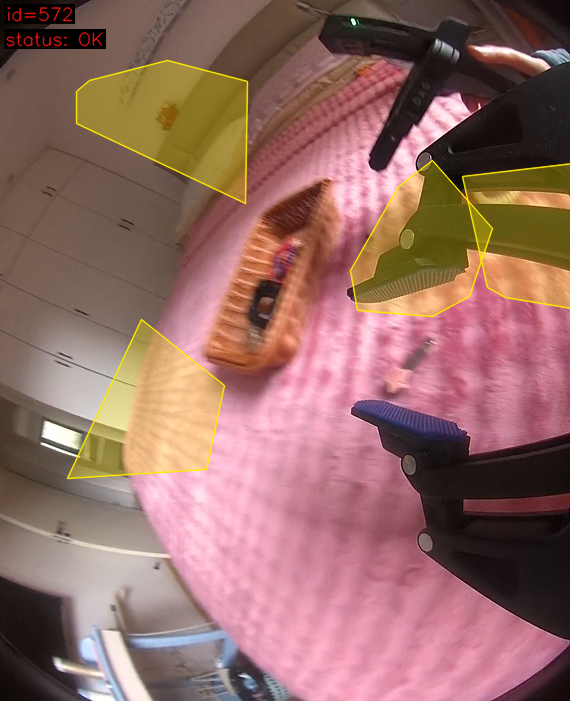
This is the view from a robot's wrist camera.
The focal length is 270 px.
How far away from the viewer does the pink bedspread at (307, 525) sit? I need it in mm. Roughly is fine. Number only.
221
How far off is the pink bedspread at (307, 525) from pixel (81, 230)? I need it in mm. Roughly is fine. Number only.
2533
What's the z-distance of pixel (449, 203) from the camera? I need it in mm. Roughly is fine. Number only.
61
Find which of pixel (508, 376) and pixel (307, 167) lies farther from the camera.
pixel (307, 167)
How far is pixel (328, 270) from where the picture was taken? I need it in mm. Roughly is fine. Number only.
349
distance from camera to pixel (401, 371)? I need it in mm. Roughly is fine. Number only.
213
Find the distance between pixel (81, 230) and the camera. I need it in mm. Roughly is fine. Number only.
1598
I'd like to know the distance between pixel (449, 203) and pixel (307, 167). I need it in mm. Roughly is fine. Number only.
654
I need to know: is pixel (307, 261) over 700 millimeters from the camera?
No.
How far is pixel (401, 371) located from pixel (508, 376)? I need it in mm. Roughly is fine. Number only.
91
